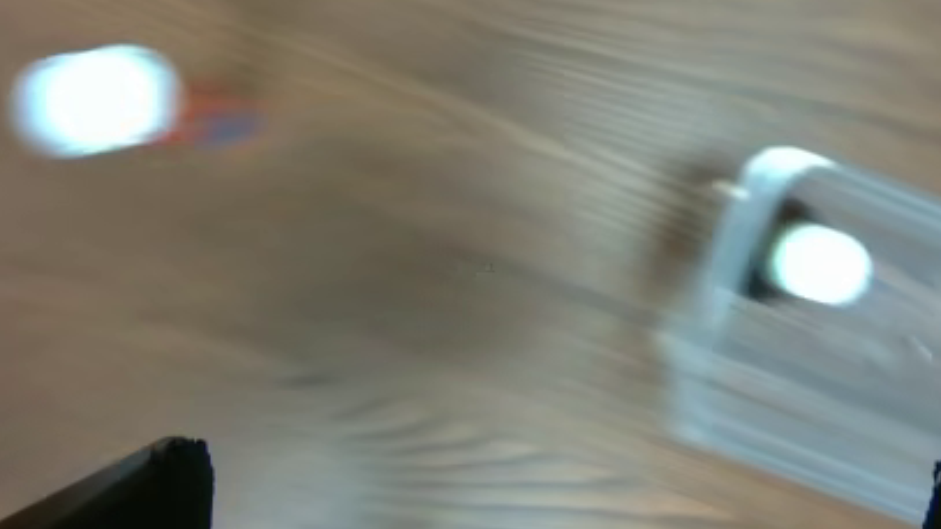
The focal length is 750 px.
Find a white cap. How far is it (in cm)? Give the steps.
Location: (93, 102)
Edge pixels: (86, 52), (105, 150)
Size in the image = sqrt((105 - 86)^2 + (150 - 52)^2) = 100 px
Actual size ≈ 3.2 cm
Depth = focal length * actual size / size in the image = 750 * 3.2 / 100 = 24.0 cm
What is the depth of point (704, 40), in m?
0.401
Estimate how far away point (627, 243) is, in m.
0.405
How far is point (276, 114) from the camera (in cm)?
38.5
